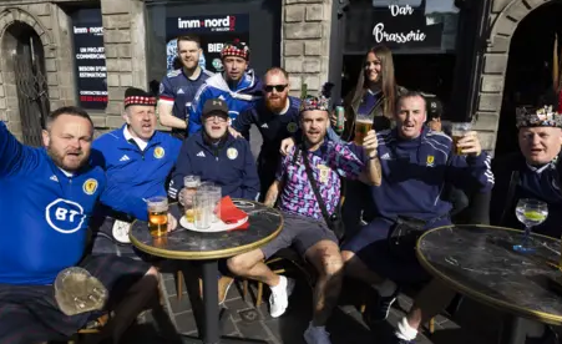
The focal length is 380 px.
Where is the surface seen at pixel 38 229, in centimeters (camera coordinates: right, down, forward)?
(-145, 35, 222)

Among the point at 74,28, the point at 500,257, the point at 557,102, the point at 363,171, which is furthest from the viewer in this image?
the point at 74,28

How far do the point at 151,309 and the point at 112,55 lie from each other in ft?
20.3

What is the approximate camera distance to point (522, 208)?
2.29m

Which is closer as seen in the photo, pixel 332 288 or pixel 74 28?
pixel 332 288

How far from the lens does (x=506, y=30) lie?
5.70m

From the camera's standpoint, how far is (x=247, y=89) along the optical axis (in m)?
4.49

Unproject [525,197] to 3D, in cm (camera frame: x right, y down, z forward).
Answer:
(173, 19, 269)

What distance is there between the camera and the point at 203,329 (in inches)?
104

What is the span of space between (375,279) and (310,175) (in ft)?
3.32

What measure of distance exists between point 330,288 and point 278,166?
1273 millimetres

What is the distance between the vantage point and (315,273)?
121 inches

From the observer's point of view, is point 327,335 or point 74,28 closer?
point 327,335

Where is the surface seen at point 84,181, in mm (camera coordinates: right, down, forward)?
(-1280, 64, 2438)

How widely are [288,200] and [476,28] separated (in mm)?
4662

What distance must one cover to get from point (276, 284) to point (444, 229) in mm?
1385

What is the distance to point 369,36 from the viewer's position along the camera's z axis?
6.62 meters

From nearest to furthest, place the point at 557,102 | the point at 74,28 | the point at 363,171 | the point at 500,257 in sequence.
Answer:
the point at 500,257 < the point at 557,102 < the point at 363,171 < the point at 74,28

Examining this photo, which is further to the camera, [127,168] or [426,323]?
[127,168]

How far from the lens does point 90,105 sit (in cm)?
853

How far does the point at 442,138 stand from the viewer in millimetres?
3229

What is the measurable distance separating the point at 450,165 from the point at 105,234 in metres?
2.91

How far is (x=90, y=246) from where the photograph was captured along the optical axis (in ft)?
9.88
